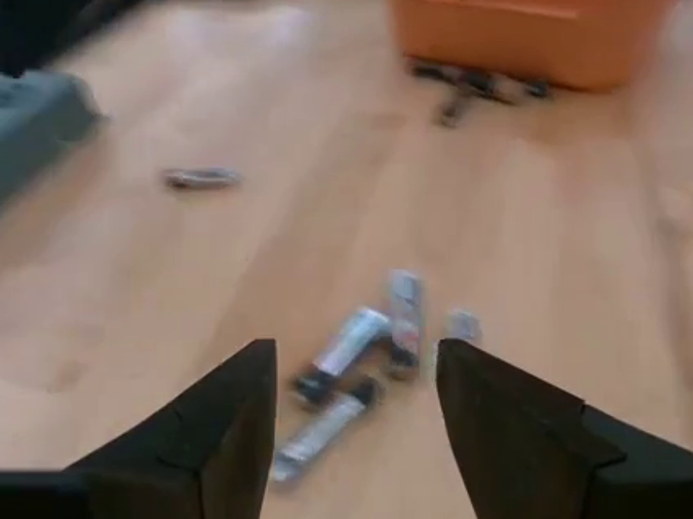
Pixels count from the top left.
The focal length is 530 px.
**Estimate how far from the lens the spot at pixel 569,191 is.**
around 29.4 cm

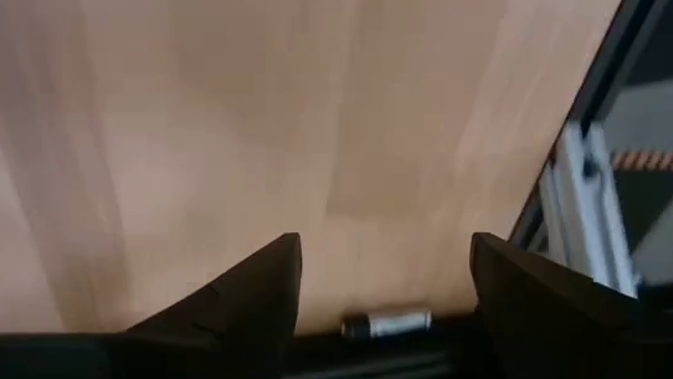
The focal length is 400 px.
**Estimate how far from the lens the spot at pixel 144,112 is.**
around 12.1 cm

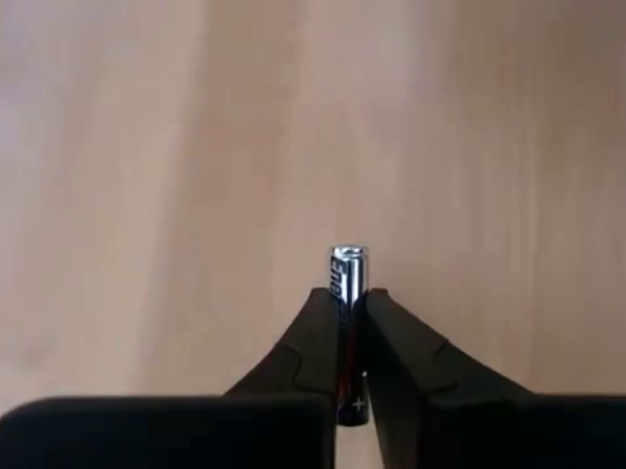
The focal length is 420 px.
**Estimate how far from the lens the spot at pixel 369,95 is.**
around 16.0 cm

